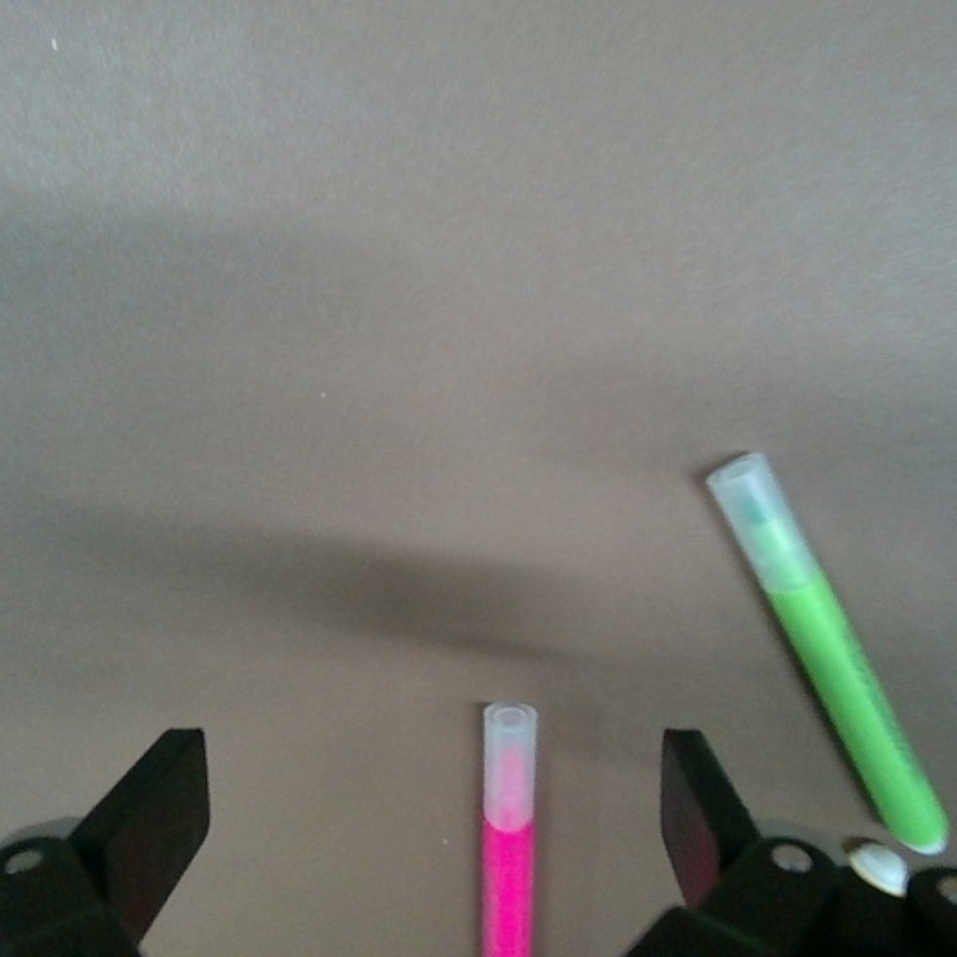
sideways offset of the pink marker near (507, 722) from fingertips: 0.7 inches to the right
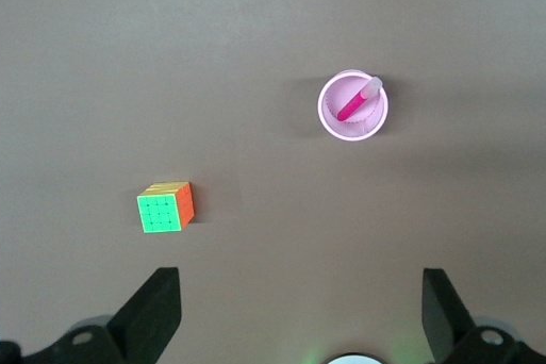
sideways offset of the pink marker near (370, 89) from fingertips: 2.5 inches to the right
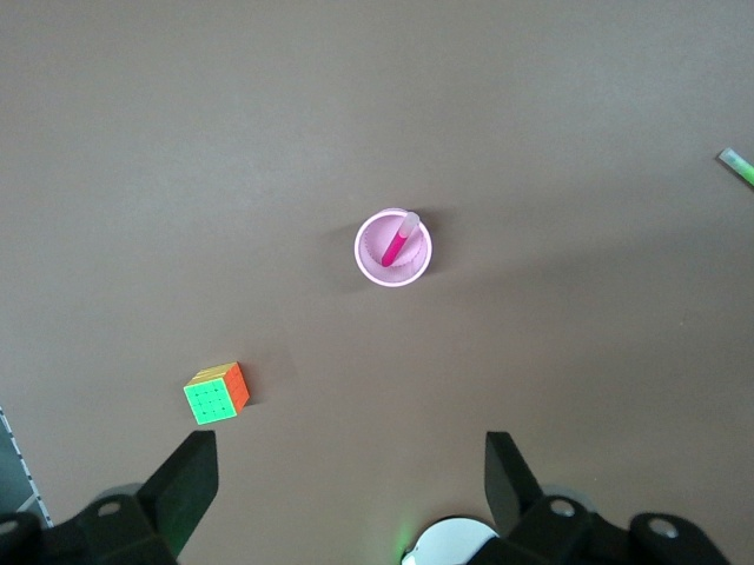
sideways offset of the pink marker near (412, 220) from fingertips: 1.9 inches to the right
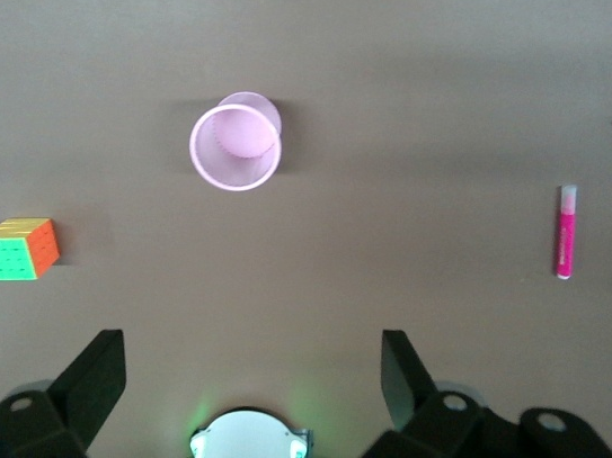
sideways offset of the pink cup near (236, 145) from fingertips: 1.7 inches to the left
